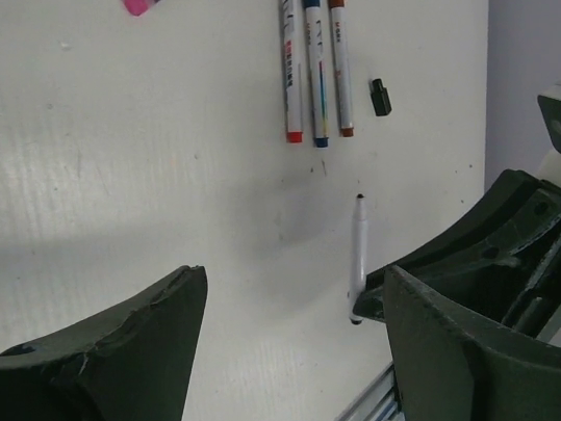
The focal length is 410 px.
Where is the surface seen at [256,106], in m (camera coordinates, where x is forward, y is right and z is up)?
(0.268, -0.015, 0.067)

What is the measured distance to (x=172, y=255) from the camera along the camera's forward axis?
0.23 m

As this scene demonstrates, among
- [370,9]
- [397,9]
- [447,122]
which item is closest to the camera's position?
[370,9]

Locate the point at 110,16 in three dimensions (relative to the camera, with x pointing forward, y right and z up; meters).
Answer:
(0.192, -0.078, 0.090)

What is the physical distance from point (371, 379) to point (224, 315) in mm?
236

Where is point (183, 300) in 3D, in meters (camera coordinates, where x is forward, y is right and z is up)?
(0.123, -0.029, -0.027)

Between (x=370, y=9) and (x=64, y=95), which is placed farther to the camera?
(x=370, y=9)

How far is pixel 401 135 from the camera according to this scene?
1.424 feet

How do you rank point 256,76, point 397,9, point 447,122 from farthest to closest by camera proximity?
point 447,122 > point 397,9 > point 256,76

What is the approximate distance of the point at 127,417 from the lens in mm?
83

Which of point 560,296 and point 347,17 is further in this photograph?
point 347,17

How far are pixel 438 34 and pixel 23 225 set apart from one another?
499mm

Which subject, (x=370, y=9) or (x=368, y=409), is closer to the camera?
(x=370, y=9)

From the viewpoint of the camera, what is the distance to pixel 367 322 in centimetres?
40.6

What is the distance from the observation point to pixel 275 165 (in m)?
0.28

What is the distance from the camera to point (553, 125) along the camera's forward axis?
221 mm

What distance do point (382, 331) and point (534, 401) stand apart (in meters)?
0.40

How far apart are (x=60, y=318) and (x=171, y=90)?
12.4 centimetres

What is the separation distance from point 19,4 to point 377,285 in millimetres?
213

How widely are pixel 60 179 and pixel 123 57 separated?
6.5 centimetres

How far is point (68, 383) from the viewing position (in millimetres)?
62

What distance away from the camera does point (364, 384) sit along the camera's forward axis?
408mm

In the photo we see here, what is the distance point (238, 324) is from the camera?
26.7 centimetres
